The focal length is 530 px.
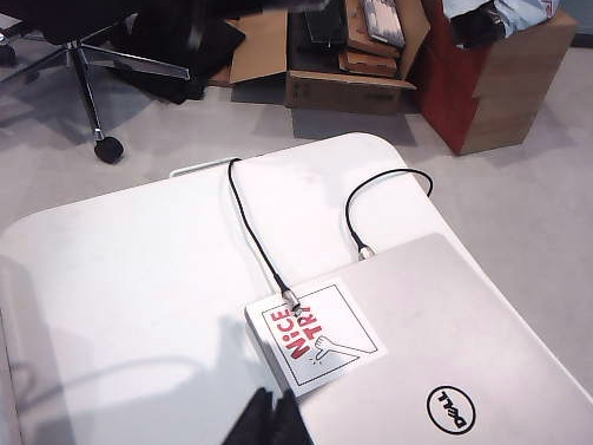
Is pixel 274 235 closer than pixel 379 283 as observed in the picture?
No

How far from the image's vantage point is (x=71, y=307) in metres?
0.50

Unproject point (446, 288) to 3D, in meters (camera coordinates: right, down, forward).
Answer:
(0.146, 0.065, 0.519)

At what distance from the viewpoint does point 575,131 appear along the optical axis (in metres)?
1.95

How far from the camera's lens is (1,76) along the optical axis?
1.87 meters

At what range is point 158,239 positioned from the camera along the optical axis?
0.56 metres

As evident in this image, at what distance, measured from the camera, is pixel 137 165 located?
64.15 inches

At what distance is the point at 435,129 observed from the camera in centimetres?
186.8

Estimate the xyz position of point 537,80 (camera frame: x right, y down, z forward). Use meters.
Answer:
(0.754, -0.444, 1.635)

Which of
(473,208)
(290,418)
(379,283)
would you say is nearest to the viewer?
(290,418)

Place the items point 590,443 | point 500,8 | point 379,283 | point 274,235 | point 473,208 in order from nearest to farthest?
point 590,443, point 379,283, point 274,235, point 500,8, point 473,208

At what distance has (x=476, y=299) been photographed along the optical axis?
0.51m

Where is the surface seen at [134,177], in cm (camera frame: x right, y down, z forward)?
(-47.0, -13.1, 159.3)

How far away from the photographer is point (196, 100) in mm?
1874

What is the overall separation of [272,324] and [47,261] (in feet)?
0.74

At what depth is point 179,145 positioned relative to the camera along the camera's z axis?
170.6 cm

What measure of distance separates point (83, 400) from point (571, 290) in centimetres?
134.4

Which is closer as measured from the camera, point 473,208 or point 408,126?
point 473,208

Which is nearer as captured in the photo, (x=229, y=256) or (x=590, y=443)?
(x=590, y=443)

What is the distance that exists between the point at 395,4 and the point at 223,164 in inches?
65.44

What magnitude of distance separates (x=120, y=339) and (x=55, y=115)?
1496 millimetres

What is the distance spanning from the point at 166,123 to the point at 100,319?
1.37 meters

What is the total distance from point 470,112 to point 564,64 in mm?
959
